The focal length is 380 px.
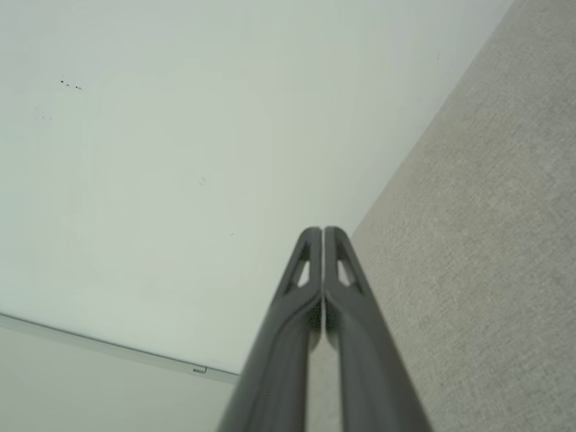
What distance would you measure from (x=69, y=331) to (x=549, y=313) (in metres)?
1.187

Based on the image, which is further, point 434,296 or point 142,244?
point 142,244

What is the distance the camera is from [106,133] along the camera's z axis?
70.0cm

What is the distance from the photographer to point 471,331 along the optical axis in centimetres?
22.5

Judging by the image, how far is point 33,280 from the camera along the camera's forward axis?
95.3cm

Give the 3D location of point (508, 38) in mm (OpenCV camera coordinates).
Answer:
(196, -159, 312)

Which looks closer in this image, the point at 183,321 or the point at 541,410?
the point at 541,410

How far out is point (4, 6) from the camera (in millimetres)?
592

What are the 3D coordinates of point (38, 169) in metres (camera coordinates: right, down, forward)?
(-0.491, -0.092, 0.761)

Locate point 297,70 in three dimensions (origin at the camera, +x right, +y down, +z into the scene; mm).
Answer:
(15, -233, 594)

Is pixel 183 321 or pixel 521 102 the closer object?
pixel 521 102

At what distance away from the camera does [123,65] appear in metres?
0.627

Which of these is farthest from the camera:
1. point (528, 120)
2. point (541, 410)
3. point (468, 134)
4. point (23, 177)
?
point (23, 177)

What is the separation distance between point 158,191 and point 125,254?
0.208 meters

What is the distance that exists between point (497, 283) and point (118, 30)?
63.8cm

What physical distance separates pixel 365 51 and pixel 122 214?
58.2 centimetres

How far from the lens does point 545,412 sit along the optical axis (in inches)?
6.48

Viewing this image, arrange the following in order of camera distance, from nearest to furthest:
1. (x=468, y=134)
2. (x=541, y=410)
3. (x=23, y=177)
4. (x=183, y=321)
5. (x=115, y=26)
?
1. (x=541, y=410)
2. (x=468, y=134)
3. (x=115, y=26)
4. (x=23, y=177)
5. (x=183, y=321)

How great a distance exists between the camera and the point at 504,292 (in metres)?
0.209

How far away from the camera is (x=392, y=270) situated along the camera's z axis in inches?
14.13

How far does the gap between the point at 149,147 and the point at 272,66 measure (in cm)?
27.8

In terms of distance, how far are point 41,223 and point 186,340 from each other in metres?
0.460

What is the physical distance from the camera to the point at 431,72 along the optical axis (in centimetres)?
56.8
